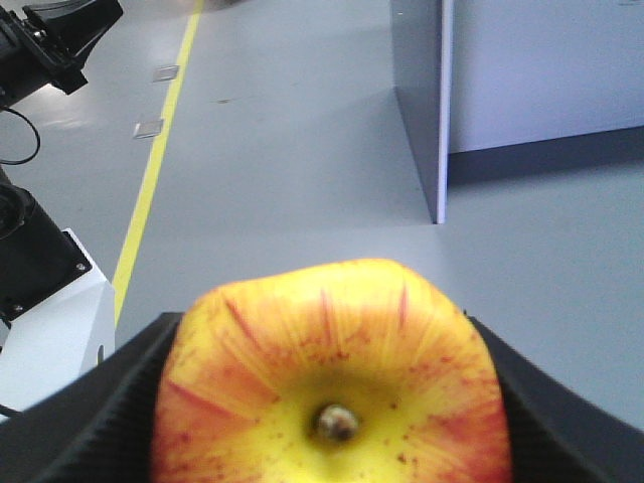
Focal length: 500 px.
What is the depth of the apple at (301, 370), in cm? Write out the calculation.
Physical span ≈ 5.9 cm
Endpoints: (164, 370), (494, 370)
Span in pixels = 494 - 164 = 330 px
Depth = focal length · physical span / span in pixels = 500 · 5.9 / 330 = 8.9 cm
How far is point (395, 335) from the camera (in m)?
0.087
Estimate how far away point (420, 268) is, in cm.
143.5
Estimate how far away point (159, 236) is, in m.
1.696
